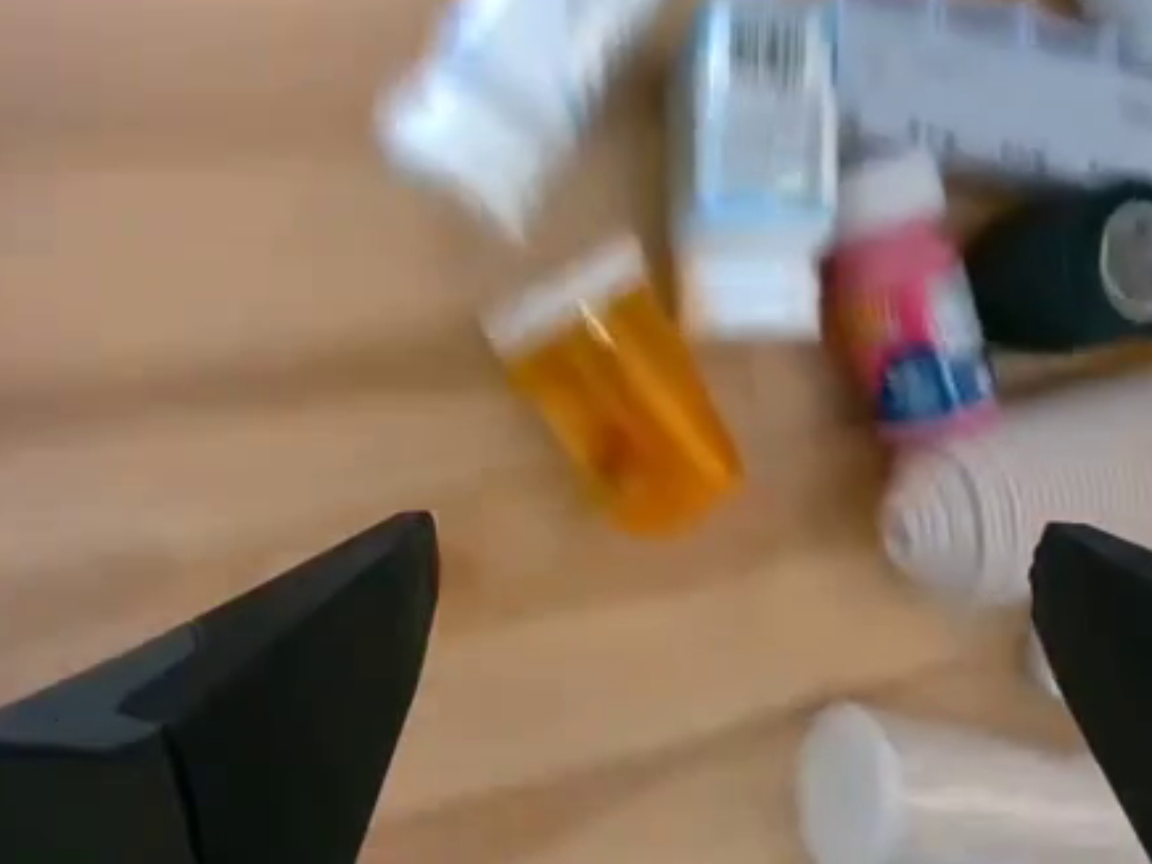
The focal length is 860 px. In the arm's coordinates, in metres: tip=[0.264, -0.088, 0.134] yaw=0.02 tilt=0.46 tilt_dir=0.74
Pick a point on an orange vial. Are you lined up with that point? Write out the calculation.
Orange vial: at (609, 413)
Going straight down, the gripper lands at: (522, 448)
Error right in the image ~ 0.015 m
Error up in the image ~ 0.012 m
Image right, in the arm's axes = (cos(yaw), sin(yaw)) = (cos(0.02), sin(0.02)) = (1.000, 0.020)
Image up, in the arm's axes = (-sin(yaw), cos(yaw)) = (-0.020, 1.000)
Move = error right * image right + error up * image up = 0.015 * (1.000, 0.020) + 0.012 * (-0.020, 1.000) = (0.015, 0.012) m
Goal = tip + move = (0.264, -0.088) + (0.015, 0.012) = (0.279, -0.076) m
Distance to move = sqrt(0.015**2 + 0.012**2) = 0.019 m
Lined up (within 0.02 m)? 0.019 < 0.02, so yes
